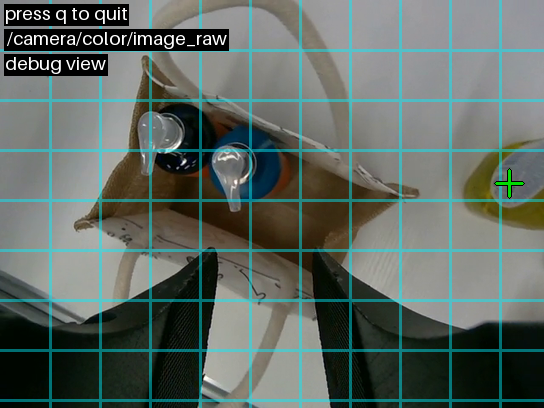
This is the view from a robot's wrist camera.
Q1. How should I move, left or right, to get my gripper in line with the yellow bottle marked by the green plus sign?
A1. right

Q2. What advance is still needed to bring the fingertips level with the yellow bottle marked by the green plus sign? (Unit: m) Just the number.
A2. 0.121

